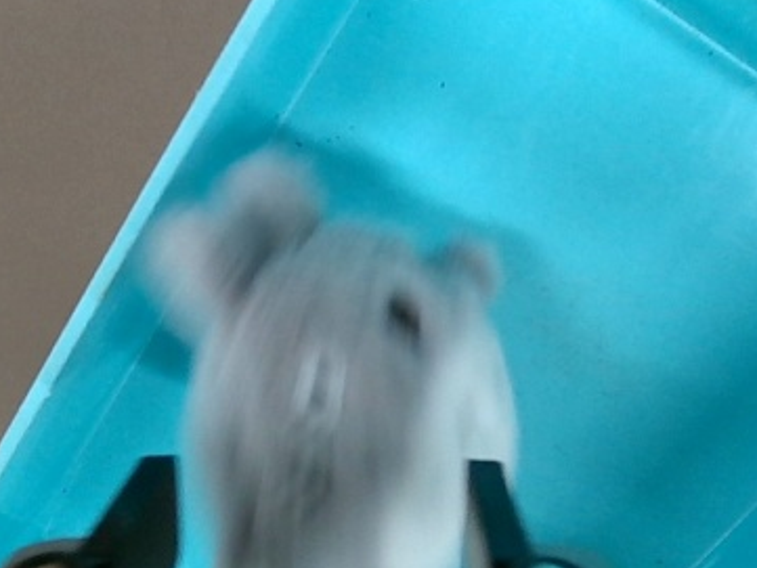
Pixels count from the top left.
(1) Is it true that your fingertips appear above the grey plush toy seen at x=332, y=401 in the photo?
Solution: No.
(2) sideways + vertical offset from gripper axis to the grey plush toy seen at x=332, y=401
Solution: The gripper should go 2 millimetres right and 21 millimetres up.
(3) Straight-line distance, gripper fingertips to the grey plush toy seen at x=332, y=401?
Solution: It measures 27 millimetres.
